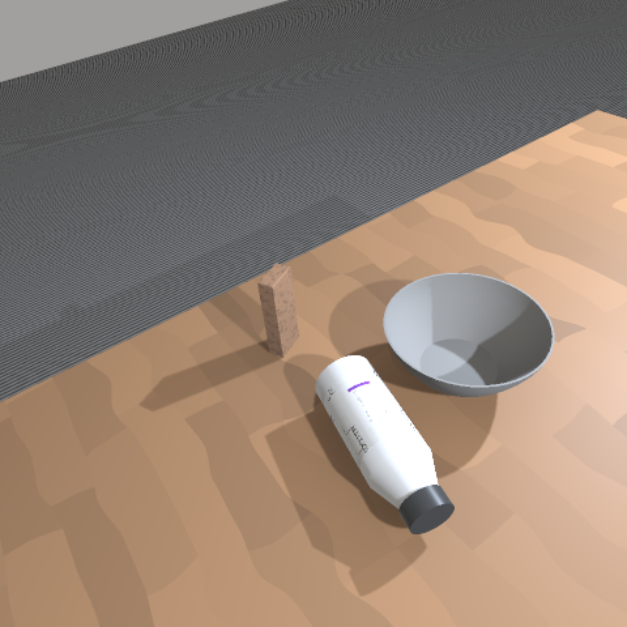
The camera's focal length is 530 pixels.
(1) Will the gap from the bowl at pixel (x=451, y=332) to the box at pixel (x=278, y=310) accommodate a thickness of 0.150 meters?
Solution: Nope.
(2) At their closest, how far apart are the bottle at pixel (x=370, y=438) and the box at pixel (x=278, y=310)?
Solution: 0.059 meters.
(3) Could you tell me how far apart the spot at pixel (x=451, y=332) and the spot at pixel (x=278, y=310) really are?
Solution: 0.146 meters.
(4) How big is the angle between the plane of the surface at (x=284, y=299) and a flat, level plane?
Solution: 90°.
